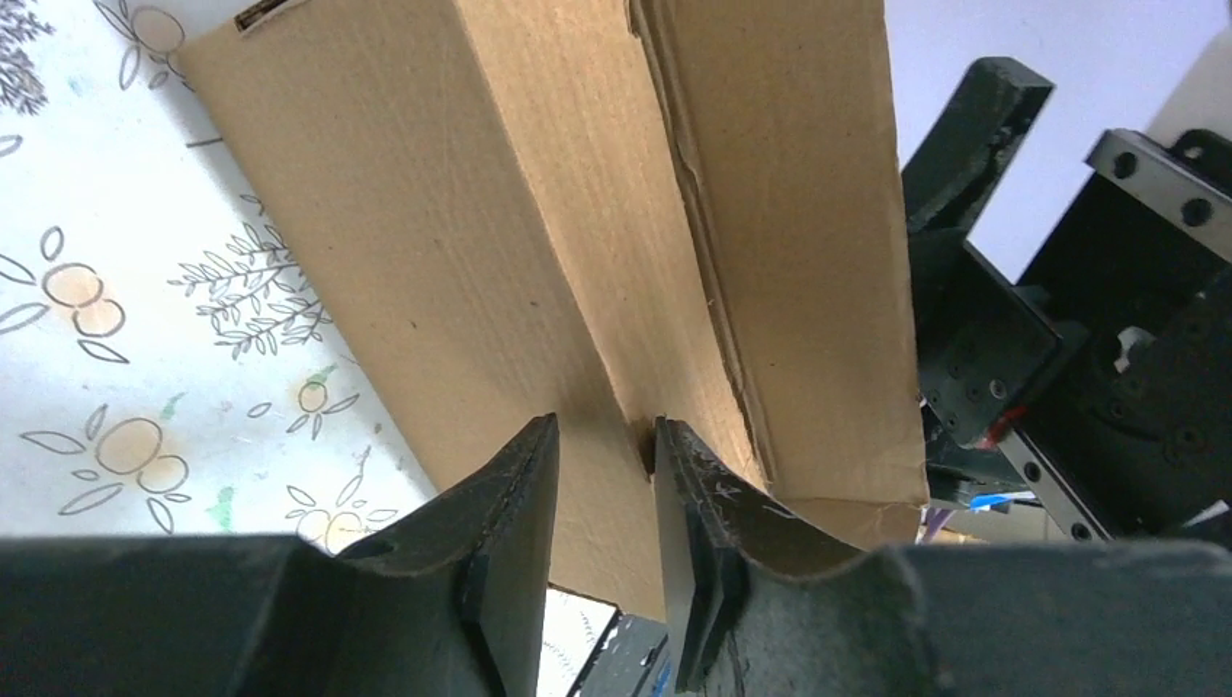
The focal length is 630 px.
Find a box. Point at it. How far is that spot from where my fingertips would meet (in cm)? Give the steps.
Where the fingertips would meet: at (609, 434), depth ≈ 14.9 cm
Box: at (442, 129), depth ≈ 11.4 cm
Forward = object depth − fingertip depth = 11.4 − 14.9 = -3.5 cm
Right of the fingertips ≈ -3.0 cm
Down from the fingertips ≈ -6.0 cm
Distance = √(forward² + right² + down²) = √((-3.5)² + (-3.0)² + (-6.0)²) = 7.6 cm
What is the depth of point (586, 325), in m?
0.13
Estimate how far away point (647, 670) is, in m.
0.32
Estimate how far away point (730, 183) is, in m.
0.16
